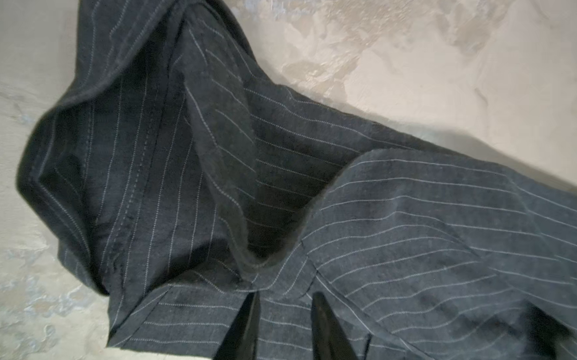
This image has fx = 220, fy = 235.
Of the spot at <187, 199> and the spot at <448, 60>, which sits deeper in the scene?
the spot at <448, 60>
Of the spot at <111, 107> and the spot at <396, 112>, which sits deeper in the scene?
the spot at <396, 112>
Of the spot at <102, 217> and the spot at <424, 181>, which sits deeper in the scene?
the spot at <424, 181>
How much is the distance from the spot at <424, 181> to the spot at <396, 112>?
52 millimeters
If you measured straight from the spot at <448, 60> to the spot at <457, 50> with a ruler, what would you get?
10 millimeters
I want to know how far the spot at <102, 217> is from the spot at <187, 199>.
48 millimeters
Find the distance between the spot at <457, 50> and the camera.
170 millimeters
